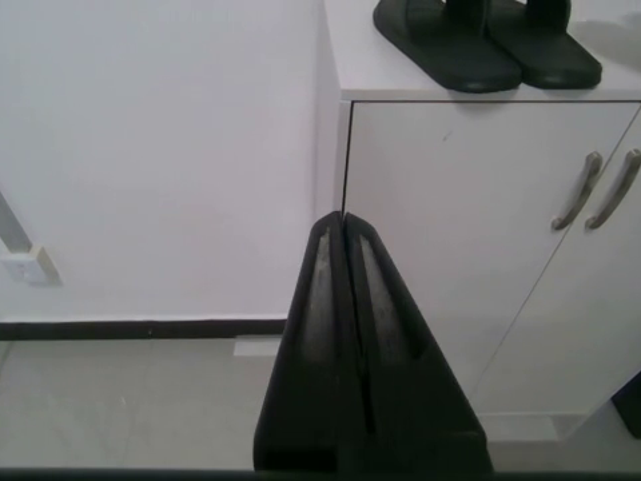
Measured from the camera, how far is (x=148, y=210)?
0.842m

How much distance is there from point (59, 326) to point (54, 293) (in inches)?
4.70

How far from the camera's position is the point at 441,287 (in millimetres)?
581

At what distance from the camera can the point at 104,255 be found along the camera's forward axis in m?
0.921

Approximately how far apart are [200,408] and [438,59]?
929mm

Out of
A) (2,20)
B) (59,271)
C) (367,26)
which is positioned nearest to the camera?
(367,26)

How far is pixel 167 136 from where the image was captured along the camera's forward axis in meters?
0.737

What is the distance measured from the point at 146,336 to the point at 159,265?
0.267 m

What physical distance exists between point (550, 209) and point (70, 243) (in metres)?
0.884

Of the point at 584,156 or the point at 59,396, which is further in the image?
the point at 59,396

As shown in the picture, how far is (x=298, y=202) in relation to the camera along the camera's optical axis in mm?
852

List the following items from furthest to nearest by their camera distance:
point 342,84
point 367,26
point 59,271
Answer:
point 59,271 → point 367,26 → point 342,84

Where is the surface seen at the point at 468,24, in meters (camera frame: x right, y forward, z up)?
(0.148, 0.442, 0.218)

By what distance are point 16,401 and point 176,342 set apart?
15.34 inches

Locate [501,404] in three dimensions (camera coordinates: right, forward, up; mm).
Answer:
(359, 865, -326)

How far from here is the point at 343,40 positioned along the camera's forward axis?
44.2 centimetres

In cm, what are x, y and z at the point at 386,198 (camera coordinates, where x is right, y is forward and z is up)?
(6.8, 46.1, 4.4)

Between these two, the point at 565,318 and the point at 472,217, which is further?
the point at 565,318

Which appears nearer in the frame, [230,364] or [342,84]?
[342,84]

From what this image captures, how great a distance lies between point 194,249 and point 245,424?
42.1 cm

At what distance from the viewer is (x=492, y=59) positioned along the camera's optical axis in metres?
0.394

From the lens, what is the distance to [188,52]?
0.651 metres

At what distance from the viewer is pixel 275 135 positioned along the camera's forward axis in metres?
0.747
